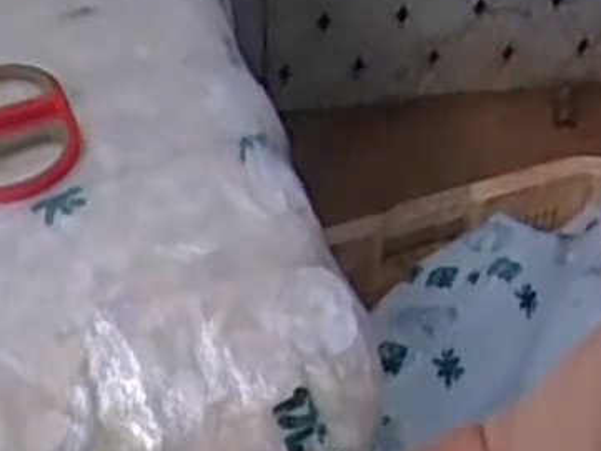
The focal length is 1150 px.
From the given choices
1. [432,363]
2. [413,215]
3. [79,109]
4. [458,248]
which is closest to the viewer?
[79,109]

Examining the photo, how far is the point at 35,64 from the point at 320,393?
25.1 cm

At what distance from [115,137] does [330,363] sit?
16.8 cm

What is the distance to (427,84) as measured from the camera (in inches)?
66.76

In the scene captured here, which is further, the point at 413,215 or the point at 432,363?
the point at 413,215

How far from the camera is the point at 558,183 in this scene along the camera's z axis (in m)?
1.231

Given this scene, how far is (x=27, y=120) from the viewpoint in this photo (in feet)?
1.968

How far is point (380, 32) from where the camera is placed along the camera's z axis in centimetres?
161.3

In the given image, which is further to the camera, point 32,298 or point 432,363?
point 432,363

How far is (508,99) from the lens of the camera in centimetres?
174.1

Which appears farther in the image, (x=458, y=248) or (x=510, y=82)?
(x=510, y=82)

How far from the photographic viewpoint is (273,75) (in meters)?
1.605

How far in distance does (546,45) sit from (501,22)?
85 millimetres

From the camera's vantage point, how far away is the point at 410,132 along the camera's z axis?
5.659 feet

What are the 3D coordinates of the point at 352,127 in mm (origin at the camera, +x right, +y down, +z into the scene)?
(75, -144, 1698)

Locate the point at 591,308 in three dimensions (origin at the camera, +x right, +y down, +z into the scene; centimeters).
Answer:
(25.5, 7.3, 105.3)

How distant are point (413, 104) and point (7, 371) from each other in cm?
125.2

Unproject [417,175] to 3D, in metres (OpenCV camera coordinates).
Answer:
(0.173, -0.075, 1.753)

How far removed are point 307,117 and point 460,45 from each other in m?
0.238

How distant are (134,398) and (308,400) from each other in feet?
0.264

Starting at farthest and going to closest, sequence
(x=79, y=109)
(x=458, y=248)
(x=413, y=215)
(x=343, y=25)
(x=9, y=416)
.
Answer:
1. (x=343, y=25)
2. (x=413, y=215)
3. (x=458, y=248)
4. (x=79, y=109)
5. (x=9, y=416)

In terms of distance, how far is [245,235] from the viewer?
57.2 centimetres

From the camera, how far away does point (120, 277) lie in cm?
54.5
